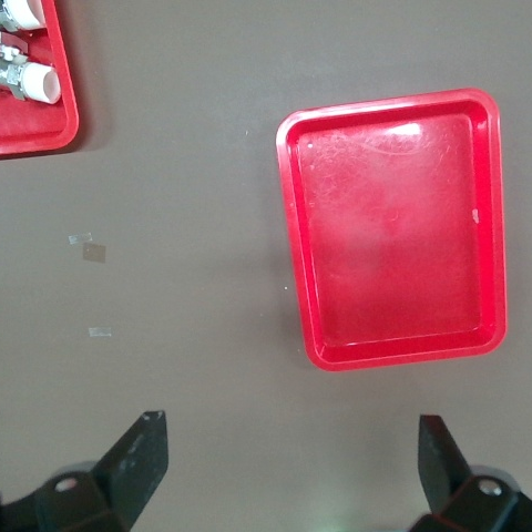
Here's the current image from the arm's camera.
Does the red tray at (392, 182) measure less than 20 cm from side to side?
no

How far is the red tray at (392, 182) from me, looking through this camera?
0.542 m.

